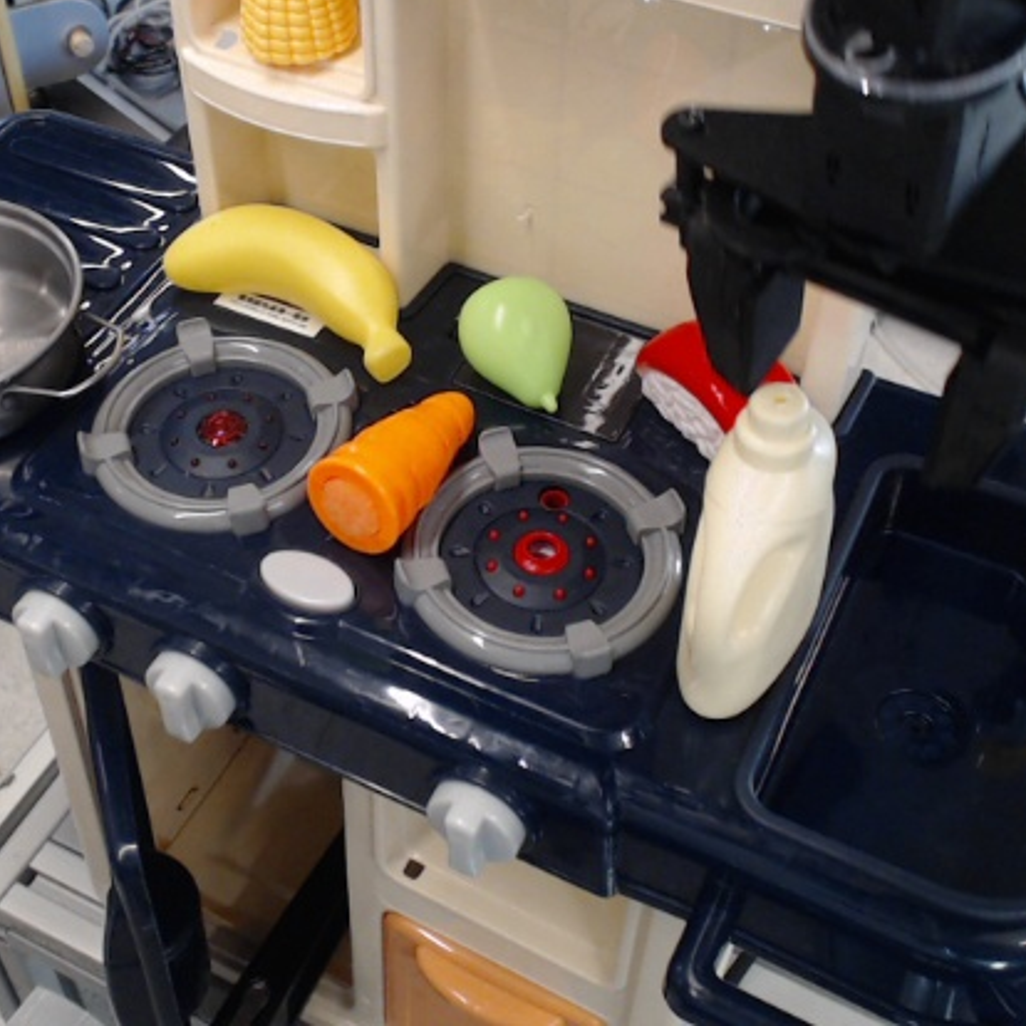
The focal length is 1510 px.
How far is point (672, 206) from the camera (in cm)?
33.2
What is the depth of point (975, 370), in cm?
29.7
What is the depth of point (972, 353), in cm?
29.6
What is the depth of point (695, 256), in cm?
32.4
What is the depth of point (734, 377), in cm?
35.0
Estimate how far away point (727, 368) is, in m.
0.35
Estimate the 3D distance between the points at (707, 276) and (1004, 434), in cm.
7.0
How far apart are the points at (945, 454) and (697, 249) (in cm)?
6.9
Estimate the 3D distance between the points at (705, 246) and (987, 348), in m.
0.06
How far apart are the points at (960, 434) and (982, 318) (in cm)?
2.7
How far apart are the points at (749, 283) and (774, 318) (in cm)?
2.8
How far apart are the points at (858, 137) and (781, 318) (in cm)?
8.3
